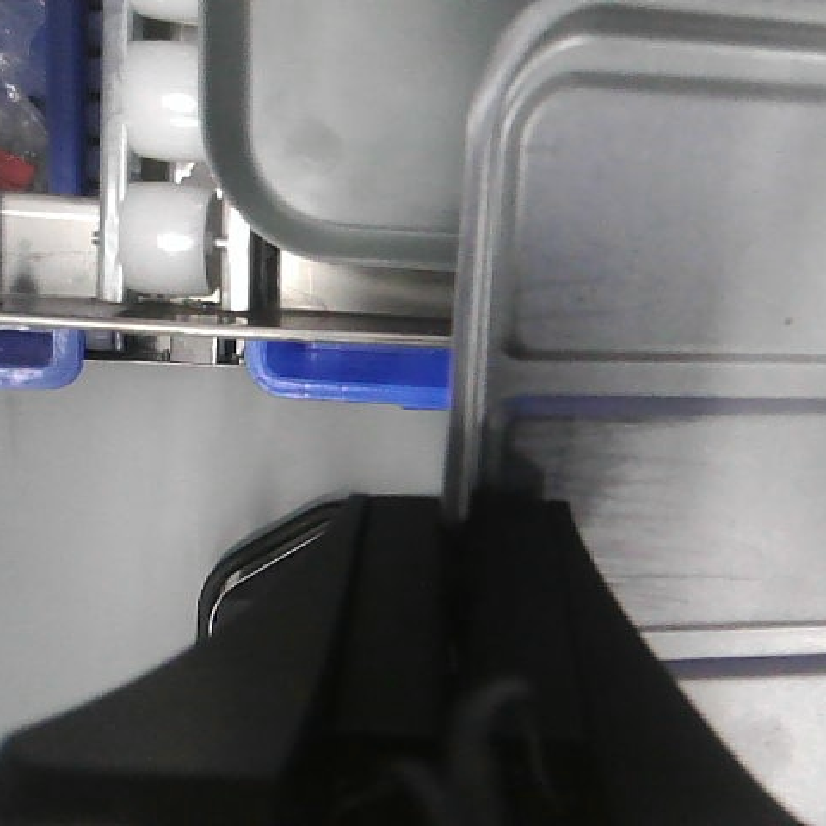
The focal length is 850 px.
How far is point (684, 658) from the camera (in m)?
0.146
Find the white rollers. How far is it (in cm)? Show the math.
Position in the image: (159, 88)
Edge pixels: (158, 42), (158, 159)
Span in pixels = 159 - 42 = 117 px
Actual span: about 3.3 cm
Distance from the camera = focal length * actual span / span in pixels = 850 * 3.3 / 117 = 24.0 cm
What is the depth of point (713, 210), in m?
0.130
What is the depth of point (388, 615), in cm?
9.3
